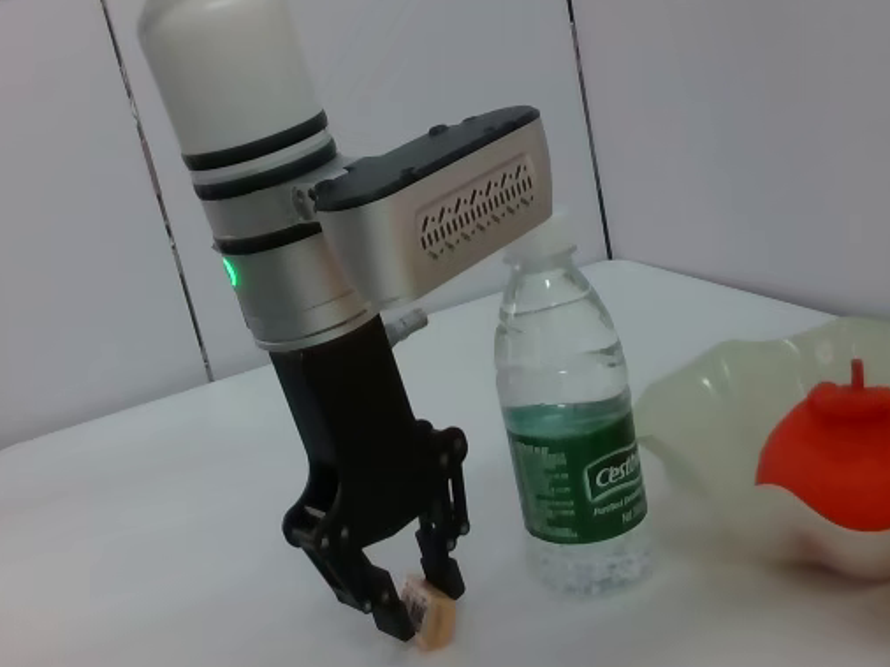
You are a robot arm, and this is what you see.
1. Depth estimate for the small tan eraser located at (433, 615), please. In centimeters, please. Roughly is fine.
It's roughly 48 centimeters from the lens.
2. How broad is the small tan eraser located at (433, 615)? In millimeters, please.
It's about 20 millimeters across.
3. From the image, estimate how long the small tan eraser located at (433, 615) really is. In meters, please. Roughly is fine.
Estimated 0.03 meters.
